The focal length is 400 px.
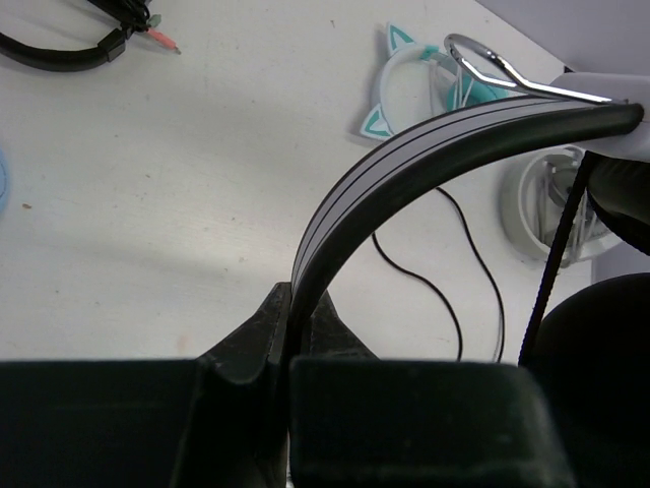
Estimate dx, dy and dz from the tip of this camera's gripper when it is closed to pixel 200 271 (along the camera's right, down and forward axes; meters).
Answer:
(-0.116, 0.008, 0.265)

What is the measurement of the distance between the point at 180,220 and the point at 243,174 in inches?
3.39

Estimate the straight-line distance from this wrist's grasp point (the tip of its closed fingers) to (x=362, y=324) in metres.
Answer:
0.361

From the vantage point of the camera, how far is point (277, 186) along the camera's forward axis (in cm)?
46.1

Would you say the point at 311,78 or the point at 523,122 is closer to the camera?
the point at 523,122

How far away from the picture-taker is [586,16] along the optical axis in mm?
645

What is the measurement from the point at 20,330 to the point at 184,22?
13.58 inches

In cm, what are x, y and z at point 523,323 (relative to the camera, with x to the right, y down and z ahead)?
(32.7, 12.0, 62.9)

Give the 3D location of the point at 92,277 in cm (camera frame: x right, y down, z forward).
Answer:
(-21.0, 2.7, 36.9)

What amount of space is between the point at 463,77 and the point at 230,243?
0.386 meters

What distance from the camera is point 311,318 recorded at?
10.5cm

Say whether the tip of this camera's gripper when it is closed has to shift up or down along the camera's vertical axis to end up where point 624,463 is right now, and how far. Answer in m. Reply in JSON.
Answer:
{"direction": "down", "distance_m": 0.057}

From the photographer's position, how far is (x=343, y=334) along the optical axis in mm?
94

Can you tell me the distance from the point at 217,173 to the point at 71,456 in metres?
0.421

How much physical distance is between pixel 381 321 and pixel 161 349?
263 millimetres

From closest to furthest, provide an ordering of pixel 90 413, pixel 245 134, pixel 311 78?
pixel 90 413 < pixel 245 134 < pixel 311 78

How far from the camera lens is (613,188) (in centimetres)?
12.7

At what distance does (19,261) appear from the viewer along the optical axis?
1.133ft

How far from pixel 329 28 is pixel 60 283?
42.8 centimetres

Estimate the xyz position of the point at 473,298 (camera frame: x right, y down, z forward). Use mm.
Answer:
(230, 74, 585)

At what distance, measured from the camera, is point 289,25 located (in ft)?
1.589

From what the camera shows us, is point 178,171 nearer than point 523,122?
No

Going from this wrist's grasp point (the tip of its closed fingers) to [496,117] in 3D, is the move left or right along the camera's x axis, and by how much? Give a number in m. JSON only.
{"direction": "right", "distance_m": 0.046}

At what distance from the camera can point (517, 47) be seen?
2.234ft

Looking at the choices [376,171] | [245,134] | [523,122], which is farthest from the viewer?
[245,134]

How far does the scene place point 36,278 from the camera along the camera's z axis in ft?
1.146

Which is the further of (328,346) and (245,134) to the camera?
(245,134)
